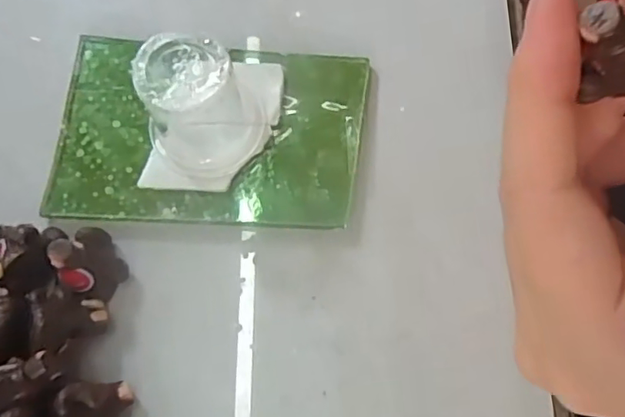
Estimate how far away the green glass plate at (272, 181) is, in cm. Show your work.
Edges: (62, 125), (361, 150)
Real size: about 10.4 cm
Size in the image = sqrt((361 - 62)^2 + (150 - 125)^2) = 300 px
Focal length: about 580 px
Depth = focal length * real size / size in the image = 580 * 10.4 / 300 = 20.1 cm
